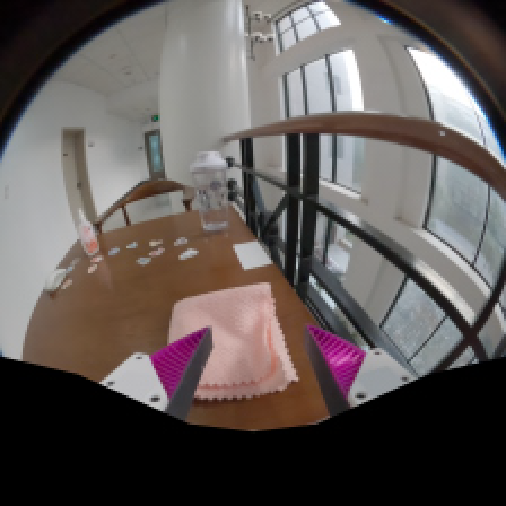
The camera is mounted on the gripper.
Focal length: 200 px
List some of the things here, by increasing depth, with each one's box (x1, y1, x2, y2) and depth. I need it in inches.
- pink cloth: [167, 282, 298, 400], 7.8 in
- white paper sheet: [233, 242, 271, 271], 16.4 in
- clear plastic water bottle: [190, 151, 228, 230], 16.5 in
- white pink bottle: [77, 208, 99, 255], 16.8 in
- wooden chair: [95, 181, 194, 233], 44.3 in

